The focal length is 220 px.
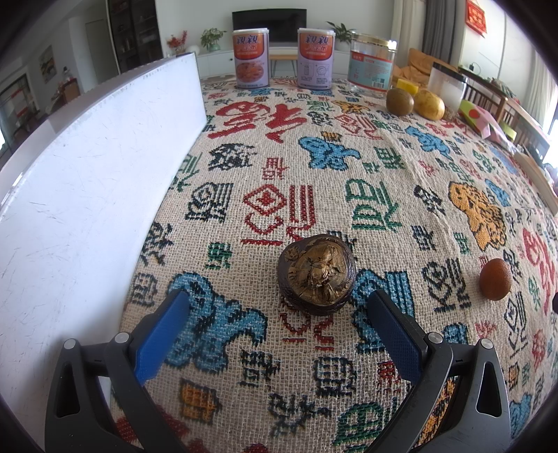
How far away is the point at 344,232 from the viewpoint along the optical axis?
0.139 m

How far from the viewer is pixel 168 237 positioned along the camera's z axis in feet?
0.453

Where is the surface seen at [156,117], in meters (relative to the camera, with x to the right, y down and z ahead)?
(-0.093, -0.088, 0.131)

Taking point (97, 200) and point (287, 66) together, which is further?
point (287, 66)

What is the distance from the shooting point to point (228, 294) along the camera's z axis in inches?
4.52

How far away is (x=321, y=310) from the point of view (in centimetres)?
9.5

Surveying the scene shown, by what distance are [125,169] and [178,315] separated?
9.4 centimetres

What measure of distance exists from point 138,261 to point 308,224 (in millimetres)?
120

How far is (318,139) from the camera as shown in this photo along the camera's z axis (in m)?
0.210

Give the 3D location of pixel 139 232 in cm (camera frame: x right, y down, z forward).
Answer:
(-9.6, 0.1, 12.9)

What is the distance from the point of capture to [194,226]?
0.143m

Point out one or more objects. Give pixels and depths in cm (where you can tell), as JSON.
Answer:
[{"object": "small orange fruit", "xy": [495, 278]}, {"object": "cans", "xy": [251, 57], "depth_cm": 27.8}, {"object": "clear jar", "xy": [372, 62]}, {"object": "table", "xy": [348, 181], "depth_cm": 16.9}, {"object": "white board", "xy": [87, 181]}, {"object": "dark wrinkled fruit", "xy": [317, 275], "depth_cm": 8.9}]

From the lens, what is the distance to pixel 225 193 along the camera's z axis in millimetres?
162

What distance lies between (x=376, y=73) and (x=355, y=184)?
0.956 feet

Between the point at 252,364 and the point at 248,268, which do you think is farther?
the point at 248,268

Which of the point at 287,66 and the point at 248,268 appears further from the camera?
the point at 287,66

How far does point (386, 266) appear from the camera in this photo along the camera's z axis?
122 mm

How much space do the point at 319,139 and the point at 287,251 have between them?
15.0 centimetres
